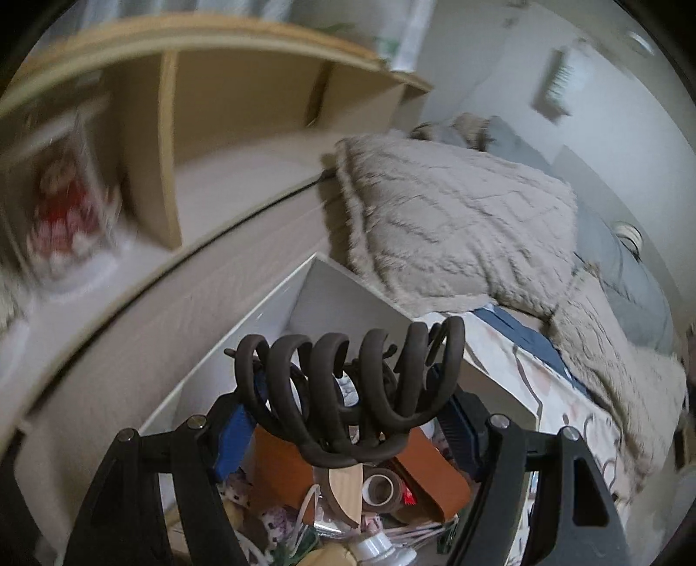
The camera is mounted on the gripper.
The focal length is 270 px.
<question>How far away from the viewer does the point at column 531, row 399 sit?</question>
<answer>Around 34.8 cm.</answer>
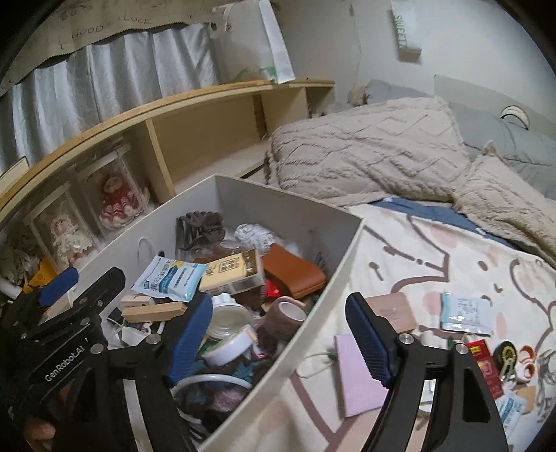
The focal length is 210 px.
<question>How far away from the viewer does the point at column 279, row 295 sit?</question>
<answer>Around 24.7 cm.</answer>
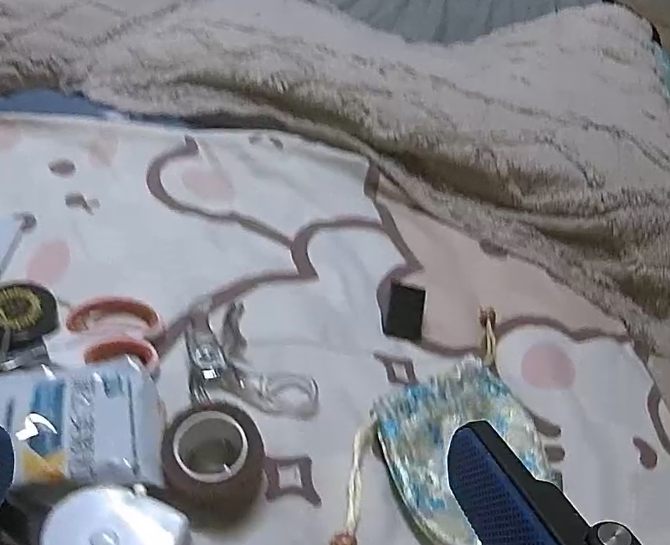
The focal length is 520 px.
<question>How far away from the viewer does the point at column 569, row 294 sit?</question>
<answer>Around 38.8 cm.</answer>
